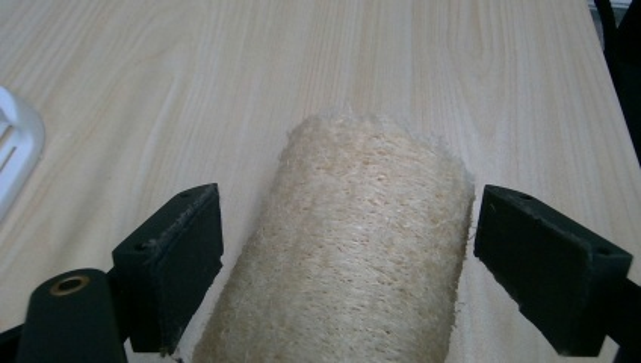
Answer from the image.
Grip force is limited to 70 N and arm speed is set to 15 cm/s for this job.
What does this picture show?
It shows a rough, beige loofah-like object on a light wood-grain surface, with black gripper jaws on either side of it.

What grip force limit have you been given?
My grip force limit is 70 N.

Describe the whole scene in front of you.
A beige, fibrous, rounded object that looks like a loofah lies on a pale wood-grain surface, between two dark gripper jaws. Part of a white object shows at the left edge, and something dark is at the upper right edge.

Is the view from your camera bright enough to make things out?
Yes, the lighting is soft and even, and the main surfaces are clear to see.

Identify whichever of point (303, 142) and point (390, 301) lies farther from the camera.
point (303, 142)

